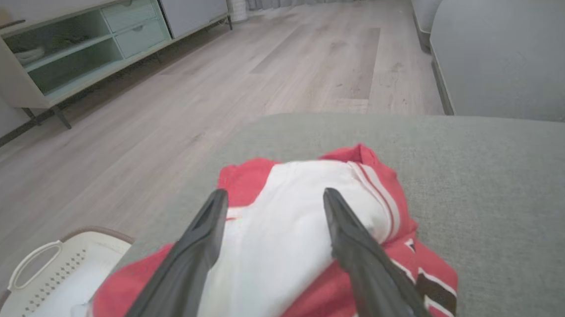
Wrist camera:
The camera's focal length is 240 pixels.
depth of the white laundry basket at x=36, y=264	0.46 meters
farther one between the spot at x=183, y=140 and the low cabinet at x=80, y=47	the low cabinet at x=80, y=47
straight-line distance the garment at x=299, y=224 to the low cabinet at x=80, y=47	1.76 meters
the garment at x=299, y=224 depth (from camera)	0.11 meters
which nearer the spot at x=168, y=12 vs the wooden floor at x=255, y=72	the wooden floor at x=255, y=72
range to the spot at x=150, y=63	2.05 meters
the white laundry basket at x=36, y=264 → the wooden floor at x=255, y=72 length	1.36 meters
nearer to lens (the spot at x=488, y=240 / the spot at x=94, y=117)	the spot at x=488, y=240
